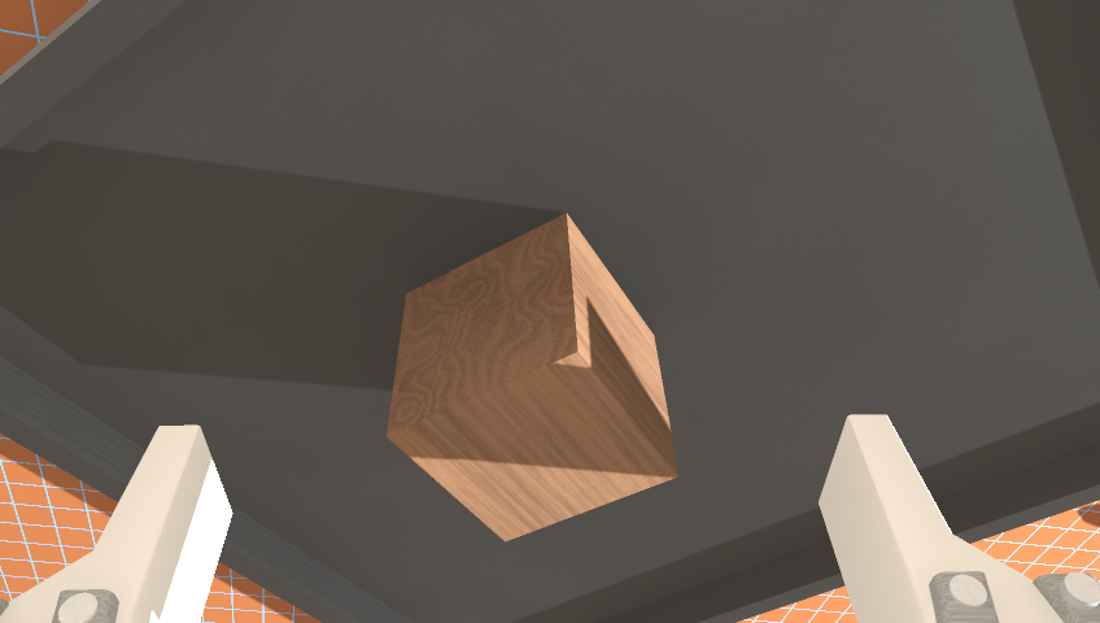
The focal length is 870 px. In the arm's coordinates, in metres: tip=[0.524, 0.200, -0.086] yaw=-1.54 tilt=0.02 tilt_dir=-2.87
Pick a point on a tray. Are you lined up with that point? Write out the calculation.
Tray: at (692, 173)
Going straight down, the gripper lands at: (527, 455)
Offset right in the image ≈ 0.030 m
Offset up in the image ≈ 0.032 m
Image right, in the arm's axes = (cos(yaw), sin(yaw)) = (cos(-1.54), sin(-1.54)) = (0.031, -1.000)
Image up, in the arm's axes = (-sin(yaw), cos(yaw)) = (1.000, 0.031)
Move = offset right · image right + offset up · image up = 0.030 · (0.031, -1.000) + 0.032 · (1.000, 0.031) = (0.033, -0.029) m
New position = tip + move = (0.524, 0.200) + (0.033, -0.029) = (0.557, 0.171) m
Distance to move = √(0.033² + (-0.029)²) = 0.044 m
Lined up (within 0.02 m)? 0.044 ≥ 0.02, so no
